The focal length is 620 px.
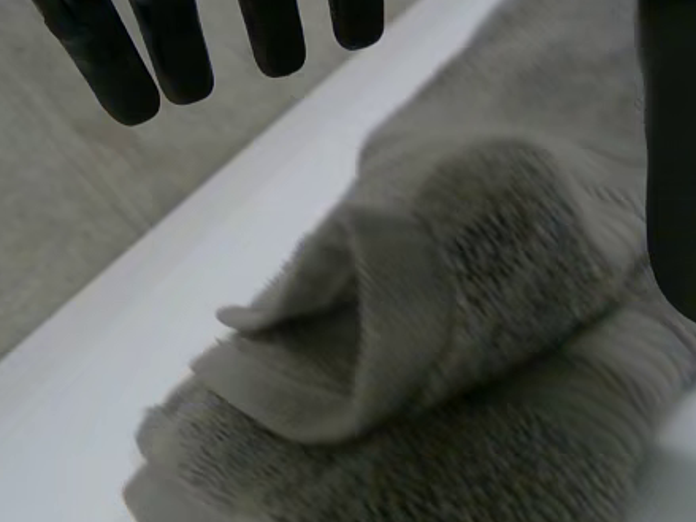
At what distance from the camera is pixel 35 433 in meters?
0.374

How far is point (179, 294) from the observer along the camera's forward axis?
428mm

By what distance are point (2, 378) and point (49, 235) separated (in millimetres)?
138

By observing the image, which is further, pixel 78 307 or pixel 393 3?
pixel 393 3

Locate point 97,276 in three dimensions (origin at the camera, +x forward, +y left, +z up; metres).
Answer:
(0.602, 0.241, -0.015)

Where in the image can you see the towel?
(482, 322)

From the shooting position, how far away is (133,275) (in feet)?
1.739

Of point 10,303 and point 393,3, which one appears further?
point 393,3

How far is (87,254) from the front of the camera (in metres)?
0.603

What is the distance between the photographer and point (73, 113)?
0.585 metres

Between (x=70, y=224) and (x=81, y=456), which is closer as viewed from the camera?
(x=81, y=456)

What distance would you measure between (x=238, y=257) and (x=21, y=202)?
27.1 centimetres

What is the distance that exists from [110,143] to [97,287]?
5.69 inches

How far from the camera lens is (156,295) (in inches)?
17.82

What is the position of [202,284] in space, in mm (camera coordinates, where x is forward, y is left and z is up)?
(419, 97, -16)

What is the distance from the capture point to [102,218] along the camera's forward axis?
0.607 metres

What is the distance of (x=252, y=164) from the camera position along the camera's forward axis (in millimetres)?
607

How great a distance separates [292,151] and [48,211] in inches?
9.27
